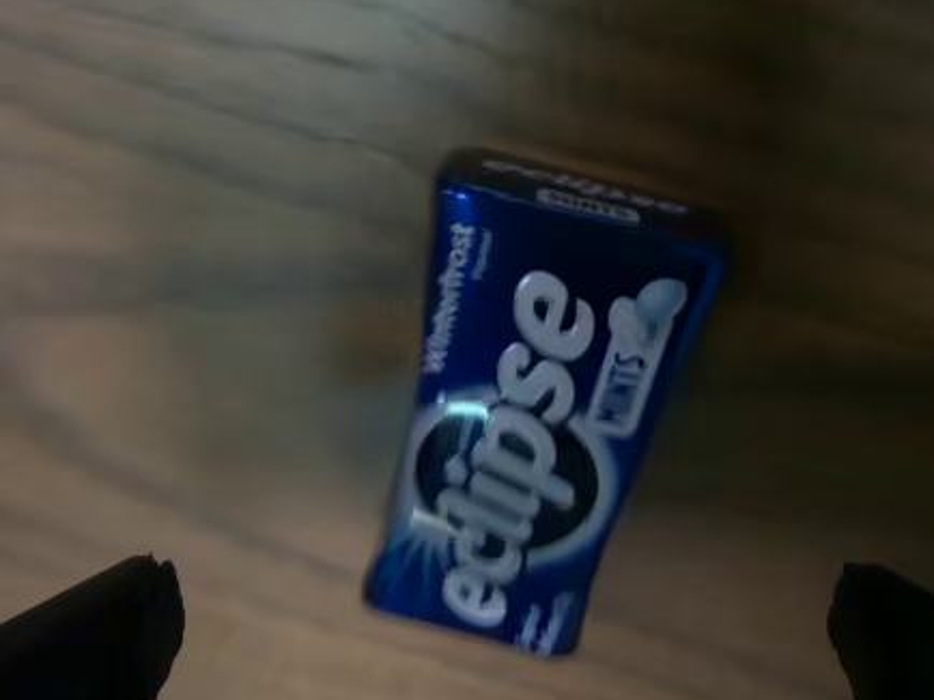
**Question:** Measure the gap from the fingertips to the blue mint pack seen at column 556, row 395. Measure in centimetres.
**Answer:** 2.7 centimetres.

